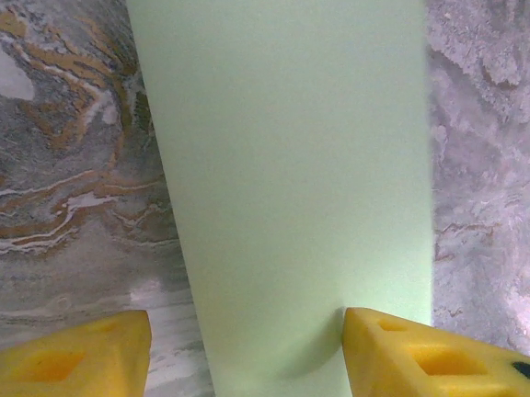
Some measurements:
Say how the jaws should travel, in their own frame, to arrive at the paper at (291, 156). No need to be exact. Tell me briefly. Go 10 millimeters to the right, 44 millimeters up and 9 millimeters forward.
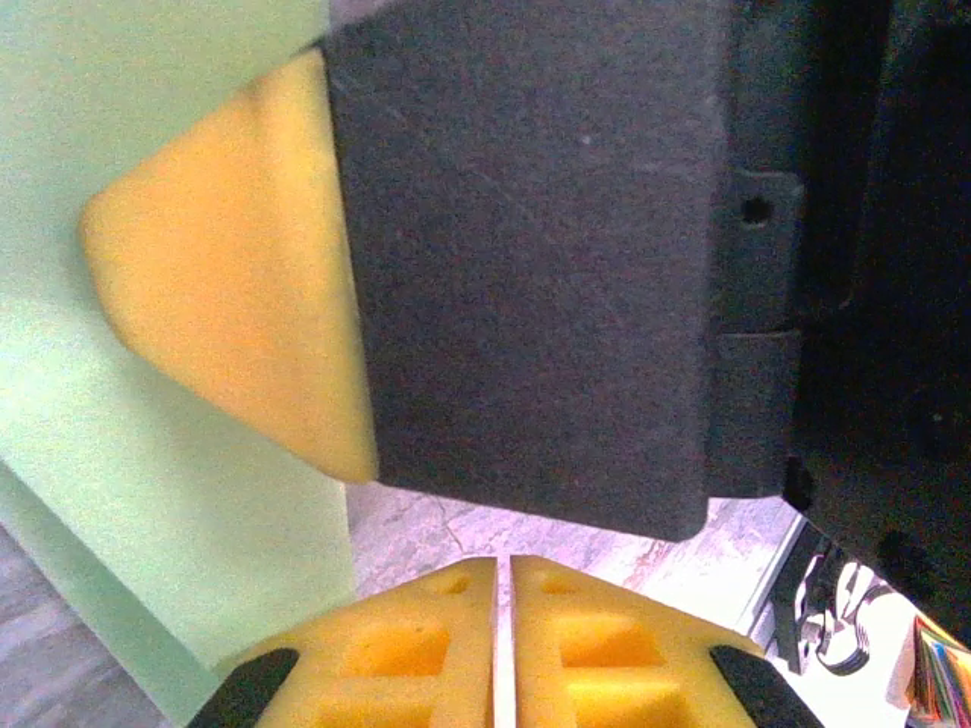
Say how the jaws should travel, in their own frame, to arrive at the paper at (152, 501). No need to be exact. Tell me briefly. Go 47 millimeters to the left, 21 millimeters up and 5 millimeters back.
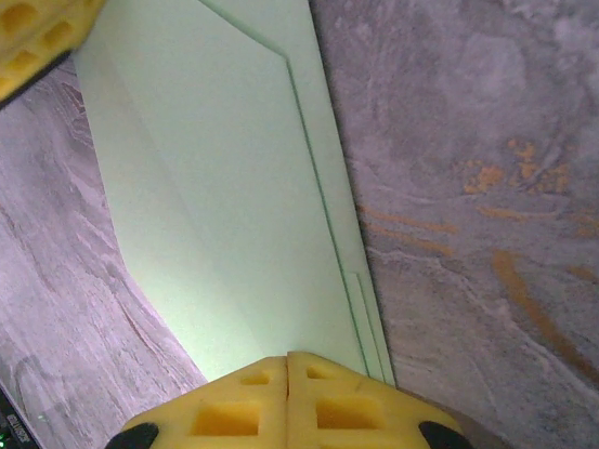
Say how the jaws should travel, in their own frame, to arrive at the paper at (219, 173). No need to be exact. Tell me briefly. Go 15 millimeters to the left, 40 millimeters up and 20 millimeters forward.
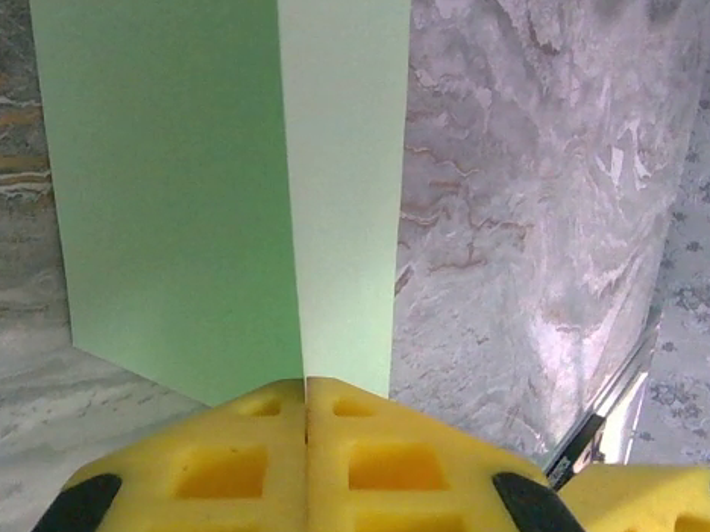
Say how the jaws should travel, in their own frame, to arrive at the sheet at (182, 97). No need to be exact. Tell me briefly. Go 16 millimeters to the left, 49 millimeters up and 7 millimeters forward.
